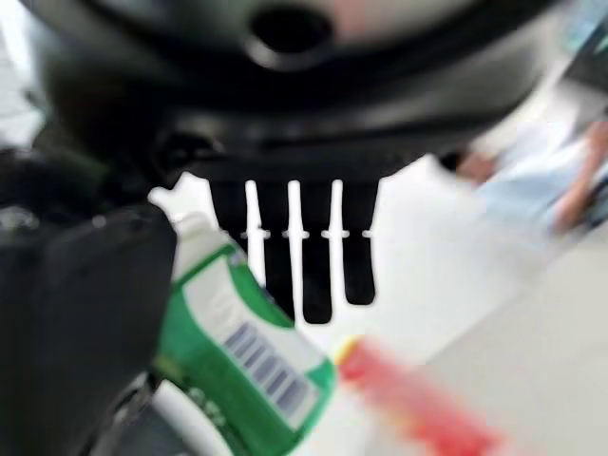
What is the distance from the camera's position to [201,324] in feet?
0.23

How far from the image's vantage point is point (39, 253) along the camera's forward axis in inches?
1.59

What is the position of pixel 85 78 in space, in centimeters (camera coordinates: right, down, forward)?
(-3.4, -2.5, 4.5)

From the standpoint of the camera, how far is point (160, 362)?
0.07 meters

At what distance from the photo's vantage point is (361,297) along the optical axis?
0.383 feet

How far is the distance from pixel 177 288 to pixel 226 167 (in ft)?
0.10

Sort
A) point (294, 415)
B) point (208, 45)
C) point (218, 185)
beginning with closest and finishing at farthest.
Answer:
1. point (208, 45)
2. point (294, 415)
3. point (218, 185)

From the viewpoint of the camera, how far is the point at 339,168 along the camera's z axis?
69mm

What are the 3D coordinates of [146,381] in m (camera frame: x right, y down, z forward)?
(-0.085, 0.078, 0.155)

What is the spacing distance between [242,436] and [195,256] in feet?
0.14

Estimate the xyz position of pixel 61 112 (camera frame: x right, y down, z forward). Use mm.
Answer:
(-42, -22, 49)

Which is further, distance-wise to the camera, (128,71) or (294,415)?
(294,415)

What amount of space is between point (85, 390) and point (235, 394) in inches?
1.17

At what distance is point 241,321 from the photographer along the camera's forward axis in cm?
7.1

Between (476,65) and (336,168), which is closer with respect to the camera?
(476,65)

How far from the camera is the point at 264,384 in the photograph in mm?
69

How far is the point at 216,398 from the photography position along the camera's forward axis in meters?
0.07

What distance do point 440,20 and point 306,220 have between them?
0.08 m

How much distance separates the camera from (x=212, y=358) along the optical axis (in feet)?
0.22

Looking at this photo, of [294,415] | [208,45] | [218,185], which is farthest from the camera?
[218,185]

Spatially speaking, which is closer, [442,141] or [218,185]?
[442,141]

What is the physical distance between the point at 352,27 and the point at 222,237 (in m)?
0.06
